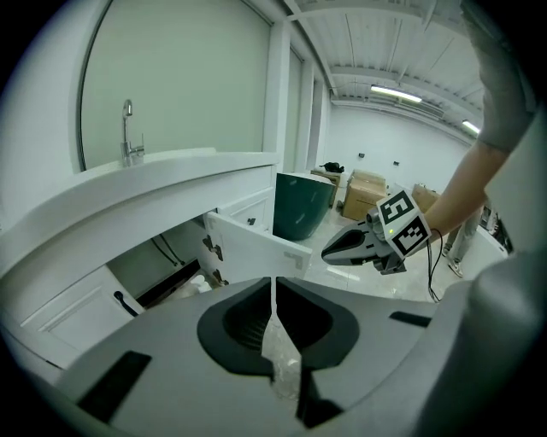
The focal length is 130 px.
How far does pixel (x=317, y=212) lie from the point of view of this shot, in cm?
89.6 cm
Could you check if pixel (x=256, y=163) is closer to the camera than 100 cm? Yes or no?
yes
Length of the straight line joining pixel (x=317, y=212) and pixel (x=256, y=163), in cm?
62.0 cm
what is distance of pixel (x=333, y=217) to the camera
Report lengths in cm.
171.6 cm
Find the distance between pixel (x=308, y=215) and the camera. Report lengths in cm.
91.3 cm
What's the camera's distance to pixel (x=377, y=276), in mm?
773 mm
